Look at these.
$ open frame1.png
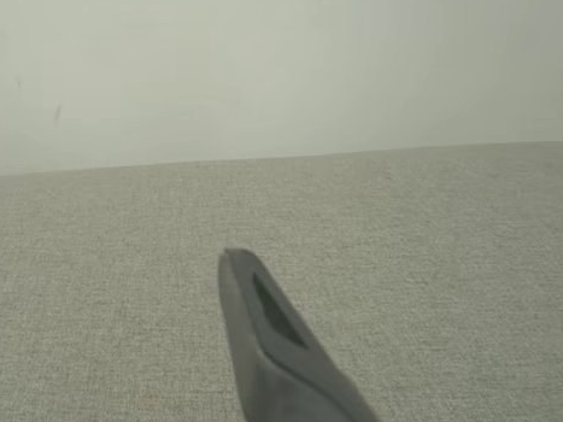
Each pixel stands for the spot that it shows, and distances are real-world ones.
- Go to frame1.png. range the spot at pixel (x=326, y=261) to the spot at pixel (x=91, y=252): 12.6 centimetres.
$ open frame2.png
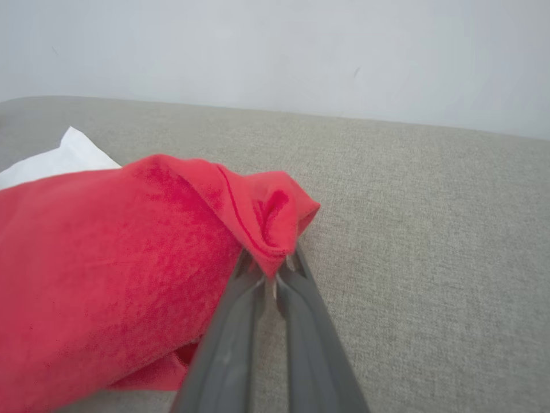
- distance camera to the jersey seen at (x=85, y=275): 9.7 centimetres.
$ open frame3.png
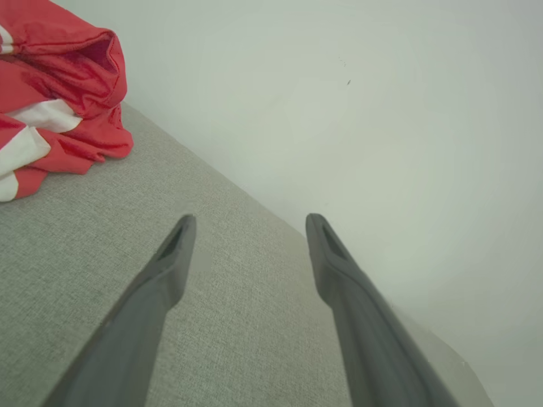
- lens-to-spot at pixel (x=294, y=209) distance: 64.5 centimetres.
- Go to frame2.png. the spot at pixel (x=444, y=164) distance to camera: 21.0 centimetres.
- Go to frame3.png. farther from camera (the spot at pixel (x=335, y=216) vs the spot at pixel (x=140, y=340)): The spot at pixel (x=335, y=216).
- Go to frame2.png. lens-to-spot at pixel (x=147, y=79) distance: 53.0 centimetres.
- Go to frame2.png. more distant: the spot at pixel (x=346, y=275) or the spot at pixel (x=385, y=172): The spot at pixel (x=385, y=172).
